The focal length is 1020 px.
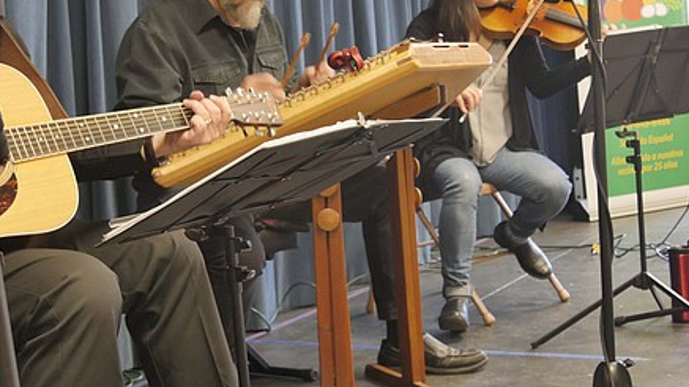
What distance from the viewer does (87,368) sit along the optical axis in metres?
1.68

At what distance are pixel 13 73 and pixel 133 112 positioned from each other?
24 cm

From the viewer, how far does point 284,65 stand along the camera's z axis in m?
2.79

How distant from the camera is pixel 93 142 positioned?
1.93 meters

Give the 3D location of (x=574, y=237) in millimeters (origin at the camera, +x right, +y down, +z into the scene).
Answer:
(1183, 227, 5348)

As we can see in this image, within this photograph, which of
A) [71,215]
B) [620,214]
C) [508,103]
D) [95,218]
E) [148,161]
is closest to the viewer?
[71,215]

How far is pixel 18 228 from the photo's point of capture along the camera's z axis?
1748 millimetres

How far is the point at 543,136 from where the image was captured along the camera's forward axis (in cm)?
631

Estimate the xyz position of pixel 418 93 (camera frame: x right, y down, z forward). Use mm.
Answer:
(169, -227, 2342)

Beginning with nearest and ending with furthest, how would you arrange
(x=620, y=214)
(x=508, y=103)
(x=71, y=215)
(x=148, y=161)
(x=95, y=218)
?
(x=71, y=215) → (x=148, y=161) → (x=95, y=218) → (x=508, y=103) → (x=620, y=214)

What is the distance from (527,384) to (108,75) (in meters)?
1.54

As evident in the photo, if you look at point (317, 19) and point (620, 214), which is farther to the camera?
point (620, 214)

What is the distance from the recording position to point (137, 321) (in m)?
1.99

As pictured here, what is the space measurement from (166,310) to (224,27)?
3.13 feet

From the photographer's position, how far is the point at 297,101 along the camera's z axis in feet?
7.25

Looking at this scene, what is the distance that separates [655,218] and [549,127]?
1006mm

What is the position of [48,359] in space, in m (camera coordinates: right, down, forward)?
(-0.49, 0.27, 1.67)

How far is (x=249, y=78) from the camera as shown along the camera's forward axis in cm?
250

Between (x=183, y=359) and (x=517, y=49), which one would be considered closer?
(x=183, y=359)

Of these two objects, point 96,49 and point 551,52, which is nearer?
point 96,49

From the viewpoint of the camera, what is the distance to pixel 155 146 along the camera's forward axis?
2.16m

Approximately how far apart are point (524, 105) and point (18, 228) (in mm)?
2193

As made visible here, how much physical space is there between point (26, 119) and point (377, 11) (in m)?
2.99
